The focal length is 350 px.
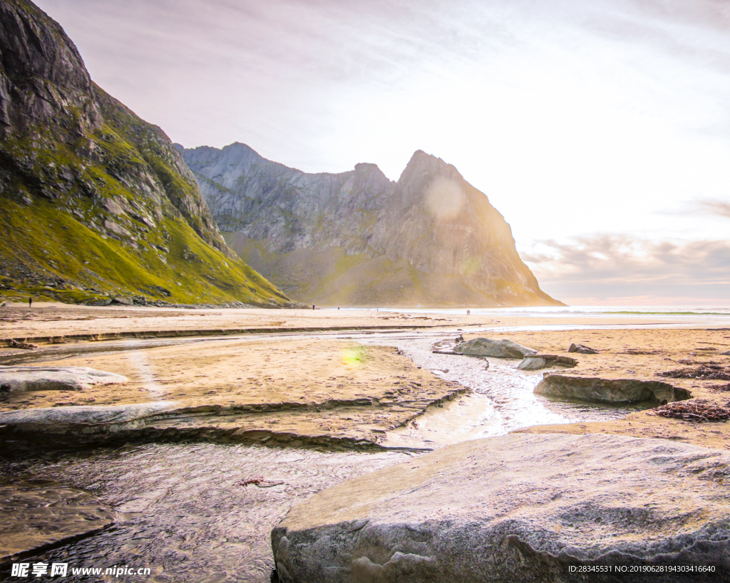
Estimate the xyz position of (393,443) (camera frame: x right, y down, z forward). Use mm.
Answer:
(611, 3297, 7527)

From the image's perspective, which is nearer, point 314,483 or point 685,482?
point 685,482

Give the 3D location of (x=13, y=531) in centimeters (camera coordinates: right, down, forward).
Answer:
(-464, 317, 457)

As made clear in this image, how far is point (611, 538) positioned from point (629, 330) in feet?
130

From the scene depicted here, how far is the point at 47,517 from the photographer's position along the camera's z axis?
4941 mm

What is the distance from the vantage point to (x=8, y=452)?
707 centimetres

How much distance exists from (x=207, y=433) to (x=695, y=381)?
14088mm

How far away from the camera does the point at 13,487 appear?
18.8ft

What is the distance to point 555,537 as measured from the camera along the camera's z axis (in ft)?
8.28

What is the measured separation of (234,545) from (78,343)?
27.0 metres

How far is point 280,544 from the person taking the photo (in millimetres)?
3650

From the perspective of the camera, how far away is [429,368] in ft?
53.9

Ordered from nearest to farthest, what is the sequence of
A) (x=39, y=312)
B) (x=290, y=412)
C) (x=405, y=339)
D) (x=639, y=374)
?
(x=290, y=412), (x=639, y=374), (x=405, y=339), (x=39, y=312)

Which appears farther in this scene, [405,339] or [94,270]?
[94,270]

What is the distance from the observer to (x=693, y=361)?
46.9ft

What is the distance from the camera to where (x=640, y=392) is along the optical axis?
10.5m

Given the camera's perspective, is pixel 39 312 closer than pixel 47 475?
No

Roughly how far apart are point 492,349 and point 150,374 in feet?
56.0

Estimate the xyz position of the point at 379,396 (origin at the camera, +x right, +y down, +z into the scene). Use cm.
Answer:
(44, 319, 1054)

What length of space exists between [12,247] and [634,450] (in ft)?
319

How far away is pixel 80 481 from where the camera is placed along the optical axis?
6.05m

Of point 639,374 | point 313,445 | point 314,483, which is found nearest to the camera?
point 314,483

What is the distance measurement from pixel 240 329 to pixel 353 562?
33933 millimetres
